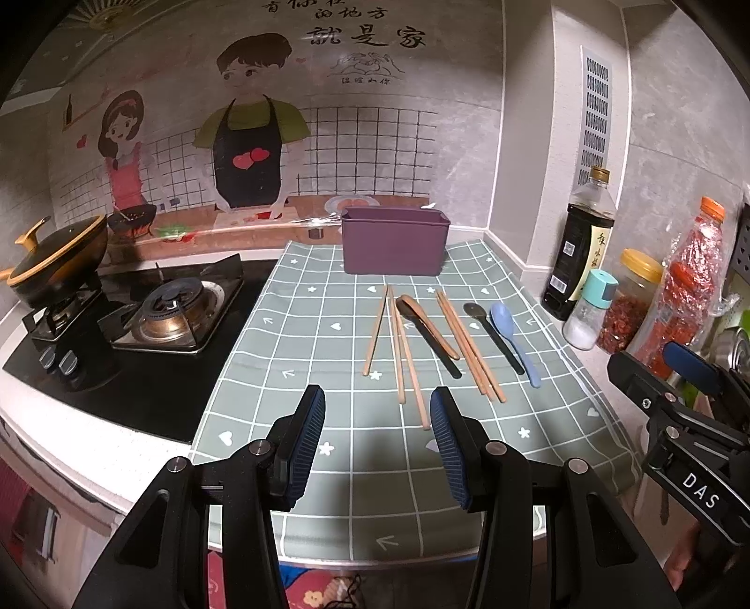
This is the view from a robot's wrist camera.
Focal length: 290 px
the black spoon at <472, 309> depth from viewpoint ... 43.8 centimetres
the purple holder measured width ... 18.0 centimetres
